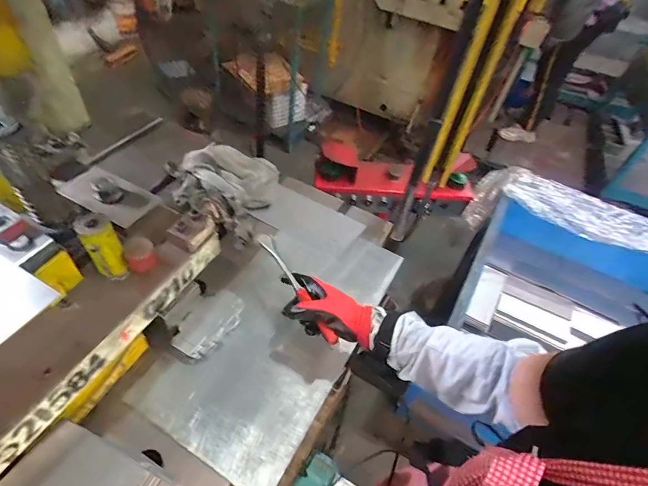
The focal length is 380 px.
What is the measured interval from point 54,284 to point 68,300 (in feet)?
0.107

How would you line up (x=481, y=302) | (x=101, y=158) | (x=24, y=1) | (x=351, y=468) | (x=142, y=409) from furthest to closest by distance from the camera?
(x=481, y=302) → (x=351, y=468) → (x=101, y=158) → (x=24, y=1) → (x=142, y=409)

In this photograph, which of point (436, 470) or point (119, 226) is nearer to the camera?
point (436, 470)

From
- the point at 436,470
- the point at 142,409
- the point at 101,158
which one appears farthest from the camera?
the point at 101,158

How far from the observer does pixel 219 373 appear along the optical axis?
1.997 feet

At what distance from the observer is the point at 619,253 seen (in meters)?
1.505

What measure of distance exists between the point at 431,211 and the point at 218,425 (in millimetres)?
1098

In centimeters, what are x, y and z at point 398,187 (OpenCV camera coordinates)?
(26.7, -19.9, 137.0)

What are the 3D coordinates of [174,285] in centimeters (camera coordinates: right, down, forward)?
(-23.1, 6.6, 58.6)

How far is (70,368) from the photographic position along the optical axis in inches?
18.75

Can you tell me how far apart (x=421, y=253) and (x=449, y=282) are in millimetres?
318

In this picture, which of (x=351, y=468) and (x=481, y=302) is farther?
(x=481, y=302)

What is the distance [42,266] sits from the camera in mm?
486

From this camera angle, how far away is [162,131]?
3.466 ft

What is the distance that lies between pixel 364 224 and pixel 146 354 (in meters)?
0.506

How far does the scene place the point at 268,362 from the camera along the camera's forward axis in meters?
0.628

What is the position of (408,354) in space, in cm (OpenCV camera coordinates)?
(11.1, 14.6, 49.7)

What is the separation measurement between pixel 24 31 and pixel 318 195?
0.717m

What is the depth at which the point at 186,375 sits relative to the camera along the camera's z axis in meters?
0.602

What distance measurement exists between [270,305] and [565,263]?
4.787 ft

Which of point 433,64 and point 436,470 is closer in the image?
point 436,470

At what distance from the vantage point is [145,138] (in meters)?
1.054

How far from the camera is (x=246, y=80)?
262.3cm
